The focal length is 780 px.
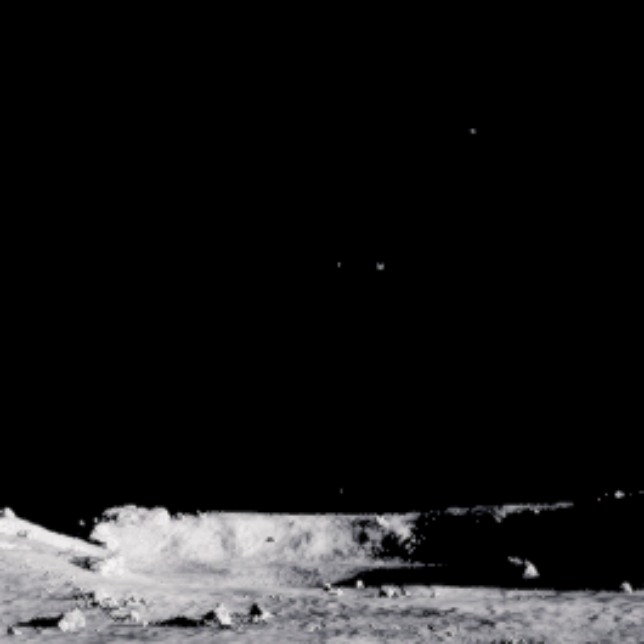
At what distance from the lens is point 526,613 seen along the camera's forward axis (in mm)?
51139

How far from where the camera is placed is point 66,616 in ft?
169

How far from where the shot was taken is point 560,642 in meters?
35.9

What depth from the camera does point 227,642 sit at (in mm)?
37962

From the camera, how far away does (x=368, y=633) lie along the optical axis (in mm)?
41501

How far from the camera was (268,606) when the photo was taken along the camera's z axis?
6610 centimetres

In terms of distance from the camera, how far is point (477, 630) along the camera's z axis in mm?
41215

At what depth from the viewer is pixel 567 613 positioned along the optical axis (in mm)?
49718
